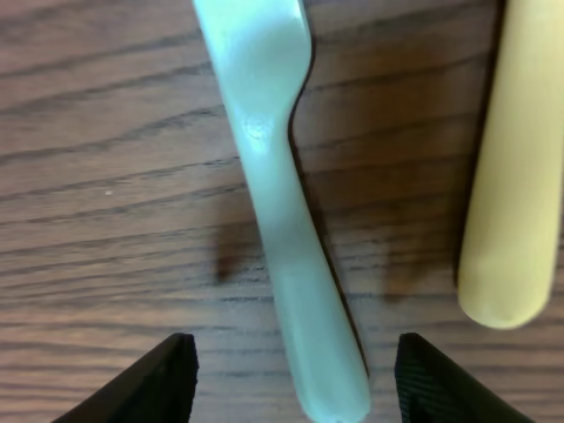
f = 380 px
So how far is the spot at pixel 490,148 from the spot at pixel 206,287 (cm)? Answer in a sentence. It comes to 8.2 cm.
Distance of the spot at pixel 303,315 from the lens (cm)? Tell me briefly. Roughly 10.5 cm from the viewpoint.
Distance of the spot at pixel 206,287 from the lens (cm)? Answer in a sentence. The depth is 11.1 cm.
